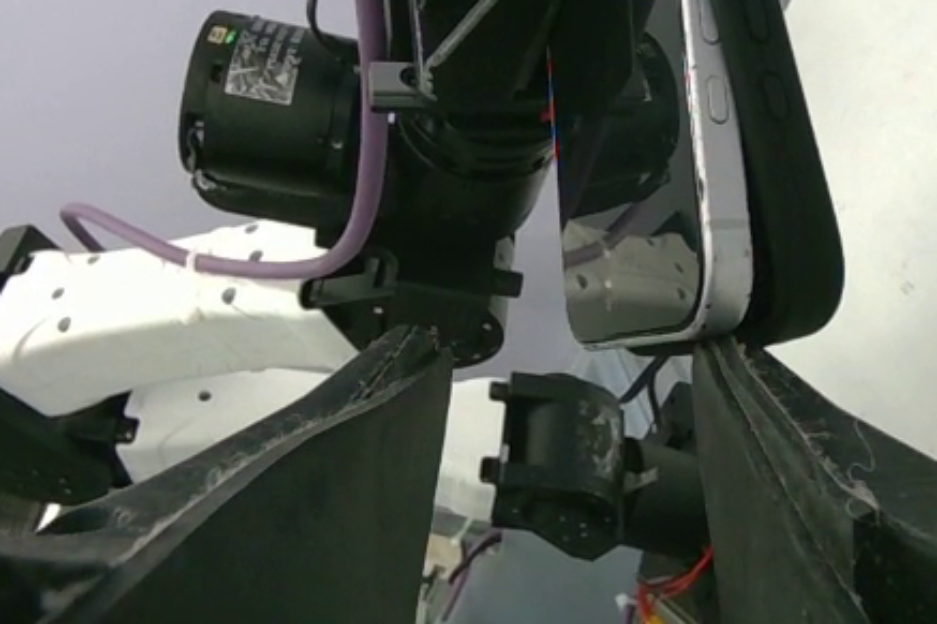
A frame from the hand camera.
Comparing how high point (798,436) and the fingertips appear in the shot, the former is lower.
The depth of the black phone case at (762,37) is 5.2 inches.
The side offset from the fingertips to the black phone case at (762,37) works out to 1.1 inches right.
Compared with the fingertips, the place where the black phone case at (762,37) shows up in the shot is higher.
